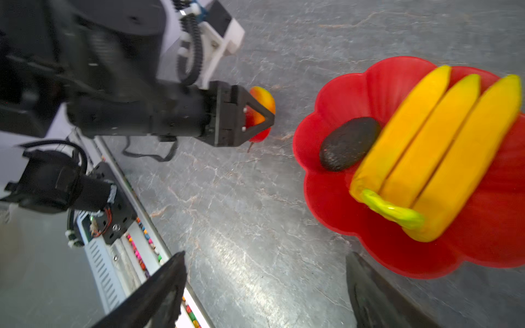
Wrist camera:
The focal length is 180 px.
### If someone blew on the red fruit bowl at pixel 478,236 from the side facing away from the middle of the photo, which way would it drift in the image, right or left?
left

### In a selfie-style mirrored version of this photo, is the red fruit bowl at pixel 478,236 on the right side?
no

